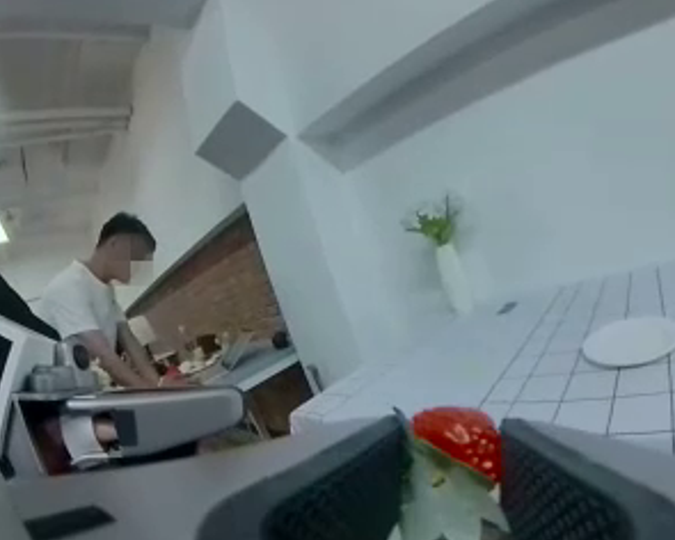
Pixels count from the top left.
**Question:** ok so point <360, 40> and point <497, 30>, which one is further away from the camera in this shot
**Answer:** Point <360, 40>

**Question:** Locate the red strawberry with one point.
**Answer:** <458, 447>

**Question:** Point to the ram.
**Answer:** No ram in this image

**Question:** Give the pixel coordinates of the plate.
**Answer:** <632, 342>

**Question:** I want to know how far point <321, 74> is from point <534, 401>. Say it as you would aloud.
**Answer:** One hundred centimetres

